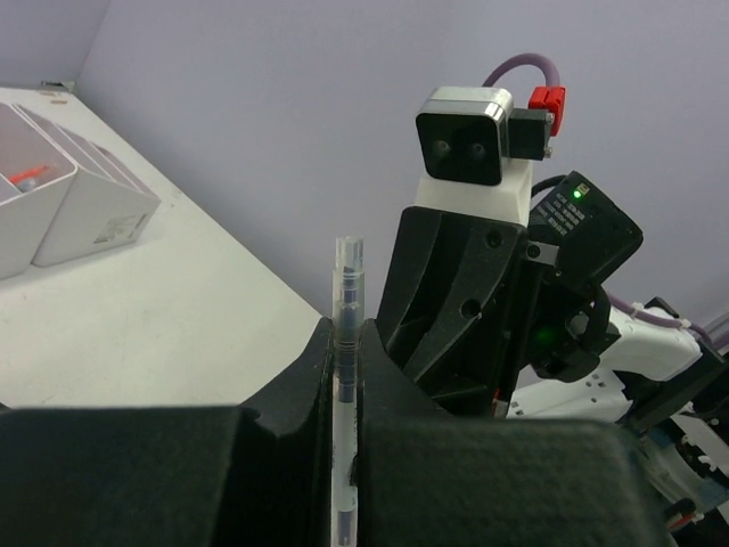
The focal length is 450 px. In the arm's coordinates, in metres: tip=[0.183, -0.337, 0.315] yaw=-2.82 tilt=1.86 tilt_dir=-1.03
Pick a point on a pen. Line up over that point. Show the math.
Pen: pixel (346, 279)
Where the gripper would land: below the image
Offset right in the image ≈ -0.017 m
Offset up in the image ≈ -0.004 m
Image right, in the arm's axes = (cos(yaw), sin(yaw)) = (cos(-2.82), sin(-2.82)) = (-0.949, -0.316)
Image up, in the arm's axes = (-sin(yaw), cos(yaw)) = (0.316, -0.949)
Move = offset right × image right + offset up × image up = -0.017 × (-0.949, -0.316) + (-0.004) × (0.316, -0.949) = (0.015, 0.009) m
Target = tip + move = (0.183, -0.337) + (0.015, 0.009) = (0.198, -0.328) m
Length of the move = √(0.015² + 0.009²) = 0.017 m
Already lined up (within 0.02 m)? 0.017 < 0.02, so yes
